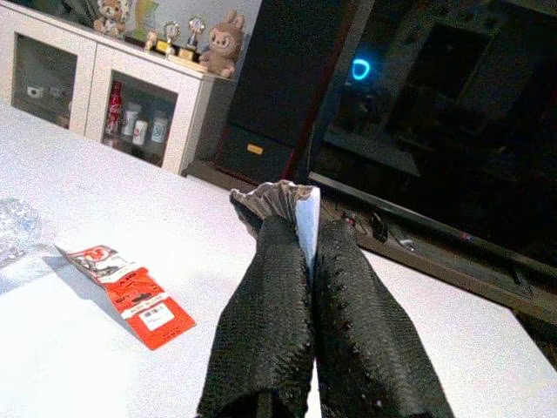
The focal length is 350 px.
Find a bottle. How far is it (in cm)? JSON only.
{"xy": [115, 106], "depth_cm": 116.3}
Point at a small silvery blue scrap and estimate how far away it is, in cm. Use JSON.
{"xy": [20, 221], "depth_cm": 31.7}
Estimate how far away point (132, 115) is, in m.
1.20
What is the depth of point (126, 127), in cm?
121.1
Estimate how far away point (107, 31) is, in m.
1.33
